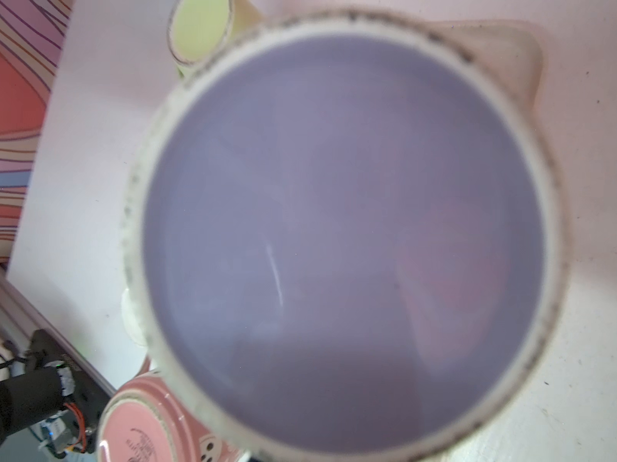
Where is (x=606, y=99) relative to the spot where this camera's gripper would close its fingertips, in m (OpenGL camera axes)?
(0.202, 0.135, -0.075)

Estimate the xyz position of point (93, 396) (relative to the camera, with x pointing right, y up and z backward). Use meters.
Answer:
(-0.283, -0.206, -0.353)

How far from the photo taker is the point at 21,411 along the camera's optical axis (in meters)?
0.332

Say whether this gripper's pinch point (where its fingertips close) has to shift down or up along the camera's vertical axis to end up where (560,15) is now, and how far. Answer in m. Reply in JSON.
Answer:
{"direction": "up", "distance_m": 0.198}

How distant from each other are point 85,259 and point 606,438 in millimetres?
577

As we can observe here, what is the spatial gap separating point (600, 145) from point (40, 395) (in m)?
0.631

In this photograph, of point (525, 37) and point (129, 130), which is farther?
point (129, 130)

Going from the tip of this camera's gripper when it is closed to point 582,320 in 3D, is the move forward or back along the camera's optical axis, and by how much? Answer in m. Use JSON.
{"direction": "forward", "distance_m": 0.074}

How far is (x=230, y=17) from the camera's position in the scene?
6.54 inches

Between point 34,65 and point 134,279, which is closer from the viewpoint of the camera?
point 134,279

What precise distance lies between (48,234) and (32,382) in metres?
0.211

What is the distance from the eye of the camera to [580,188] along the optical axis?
173mm

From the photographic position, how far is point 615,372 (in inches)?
6.35

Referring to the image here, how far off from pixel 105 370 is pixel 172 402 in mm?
294

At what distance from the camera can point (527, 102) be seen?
185 millimetres

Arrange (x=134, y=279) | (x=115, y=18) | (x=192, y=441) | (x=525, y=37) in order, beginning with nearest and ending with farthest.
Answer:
(x=134, y=279) < (x=192, y=441) < (x=525, y=37) < (x=115, y=18)

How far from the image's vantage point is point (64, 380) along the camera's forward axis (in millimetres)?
370

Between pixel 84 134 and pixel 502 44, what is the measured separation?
54.1 centimetres

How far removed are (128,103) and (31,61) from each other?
277 millimetres

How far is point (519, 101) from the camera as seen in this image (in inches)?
7.32

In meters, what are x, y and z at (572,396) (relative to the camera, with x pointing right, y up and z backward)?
(0.179, -0.105, -0.169)

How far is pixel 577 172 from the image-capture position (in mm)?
174

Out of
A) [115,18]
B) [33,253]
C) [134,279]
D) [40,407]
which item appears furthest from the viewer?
[33,253]

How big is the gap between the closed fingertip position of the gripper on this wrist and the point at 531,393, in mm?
186

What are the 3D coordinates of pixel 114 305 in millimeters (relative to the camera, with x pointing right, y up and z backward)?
(-262, -95, -362)

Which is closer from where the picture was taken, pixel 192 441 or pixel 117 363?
pixel 192 441

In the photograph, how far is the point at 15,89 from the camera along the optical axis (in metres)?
0.465
